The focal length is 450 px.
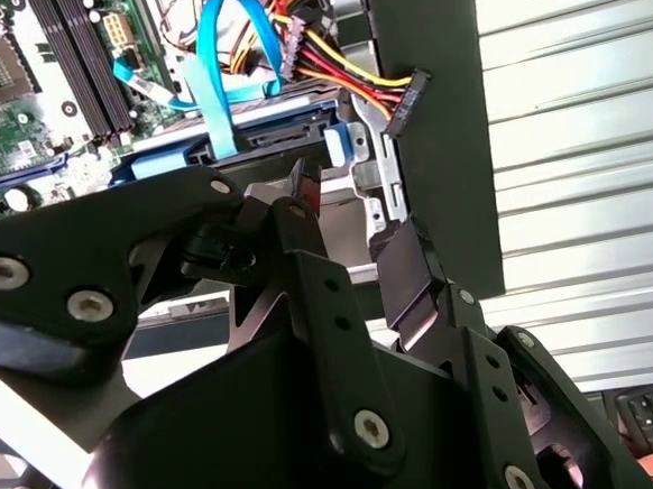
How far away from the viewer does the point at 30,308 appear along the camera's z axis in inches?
2.39

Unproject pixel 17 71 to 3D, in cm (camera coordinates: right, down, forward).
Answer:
(-23.0, -12.9, 32.7)

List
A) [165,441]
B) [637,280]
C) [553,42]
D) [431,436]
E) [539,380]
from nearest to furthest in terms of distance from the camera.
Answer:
1. [165,441]
2. [431,436]
3. [539,380]
4. [553,42]
5. [637,280]

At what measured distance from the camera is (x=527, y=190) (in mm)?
360

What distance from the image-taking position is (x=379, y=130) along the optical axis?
0.18 m

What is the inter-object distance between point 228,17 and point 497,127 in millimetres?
211

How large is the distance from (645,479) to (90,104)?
0.37 metres

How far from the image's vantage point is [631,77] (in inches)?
12.45

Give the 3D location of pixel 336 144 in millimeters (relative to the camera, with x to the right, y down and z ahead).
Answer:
(4, -43, 188)

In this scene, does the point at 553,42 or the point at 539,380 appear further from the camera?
the point at 553,42

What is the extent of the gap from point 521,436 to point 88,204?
90mm

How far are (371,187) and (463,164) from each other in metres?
0.05

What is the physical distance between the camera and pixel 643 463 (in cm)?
56.3

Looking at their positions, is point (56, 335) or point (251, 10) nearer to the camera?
point (56, 335)

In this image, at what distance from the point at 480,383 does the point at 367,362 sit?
26 millimetres

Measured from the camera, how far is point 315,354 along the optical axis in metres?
0.07

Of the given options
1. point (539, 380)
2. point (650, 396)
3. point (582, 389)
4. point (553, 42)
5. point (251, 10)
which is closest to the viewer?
point (539, 380)

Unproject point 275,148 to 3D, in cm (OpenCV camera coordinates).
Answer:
(-2.3, -4.3, 20.1)

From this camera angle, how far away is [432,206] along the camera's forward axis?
0.611 feet

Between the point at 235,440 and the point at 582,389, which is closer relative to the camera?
the point at 235,440

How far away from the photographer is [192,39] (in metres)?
0.30

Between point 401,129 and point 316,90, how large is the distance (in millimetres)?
68

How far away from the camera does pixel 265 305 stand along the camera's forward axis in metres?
0.10
